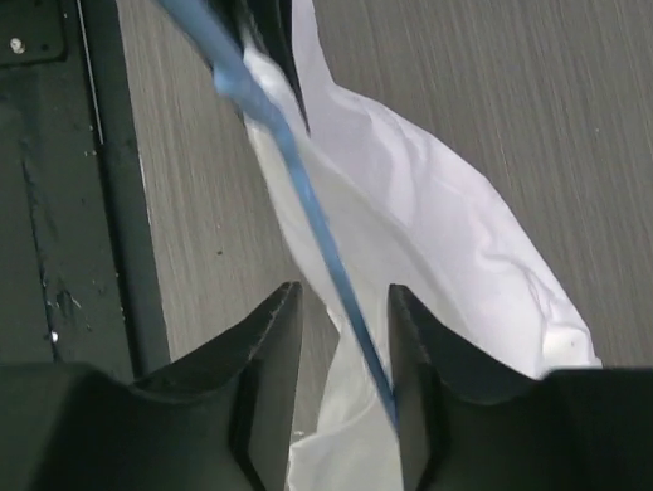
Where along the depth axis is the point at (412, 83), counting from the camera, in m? Somewhere near 0.46 m.
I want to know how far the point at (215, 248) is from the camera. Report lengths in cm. Close to 44 cm.
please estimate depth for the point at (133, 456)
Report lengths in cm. Around 4 cm.
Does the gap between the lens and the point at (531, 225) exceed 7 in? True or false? True
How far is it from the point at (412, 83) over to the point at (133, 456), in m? 0.46 m
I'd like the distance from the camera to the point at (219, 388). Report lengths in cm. Maybe 7 cm.
